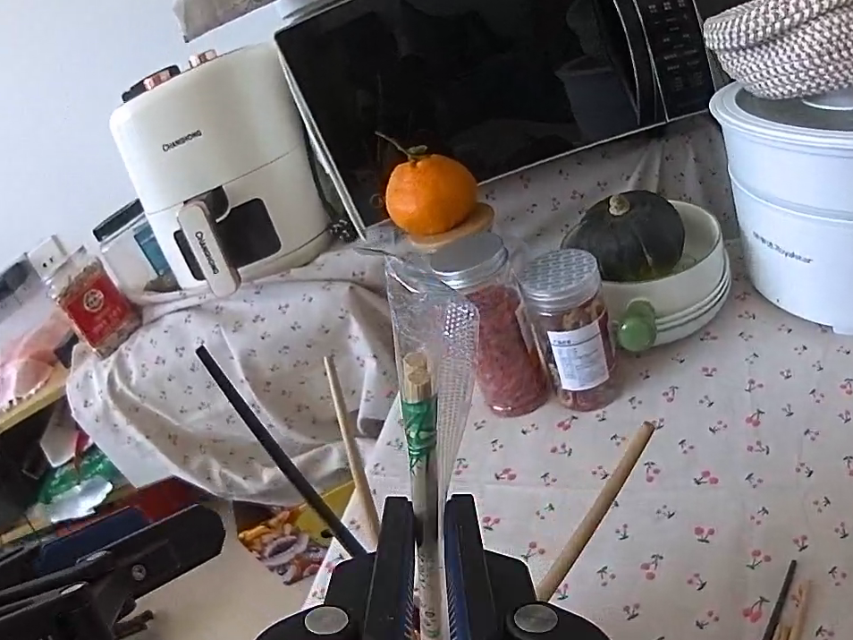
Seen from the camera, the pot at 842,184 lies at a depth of 29.2 centimetres.
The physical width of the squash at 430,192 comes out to 8.1 centimetres.
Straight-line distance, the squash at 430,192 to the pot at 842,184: 33.4 centimetres.
